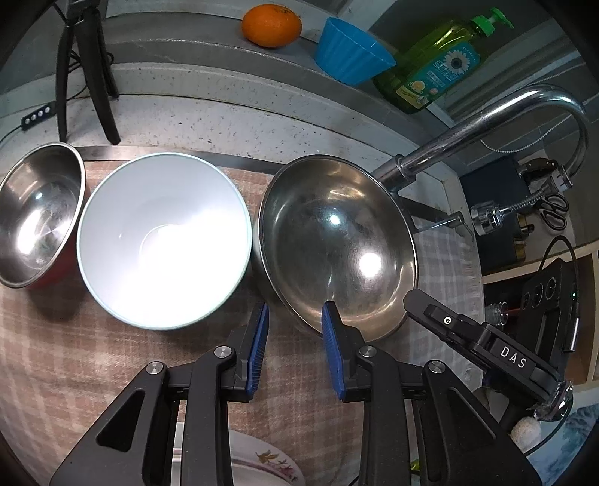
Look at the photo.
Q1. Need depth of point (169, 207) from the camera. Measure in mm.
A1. In this image, the depth of point (169, 207) is roughly 132mm.

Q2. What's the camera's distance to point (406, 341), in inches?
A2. Point (406, 341) is at a depth of 10.0in.

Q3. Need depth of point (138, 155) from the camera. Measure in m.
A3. Point (138, 155) has a depth from the camera of 0.190m.

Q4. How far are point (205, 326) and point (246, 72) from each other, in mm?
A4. The actual distance between point (205, 326) and point (246, 72) is close to 288mm.

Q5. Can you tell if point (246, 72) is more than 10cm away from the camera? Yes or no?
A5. yes

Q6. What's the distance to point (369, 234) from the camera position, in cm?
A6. The distance from the camera to point (369, 234) is 19.7cm.

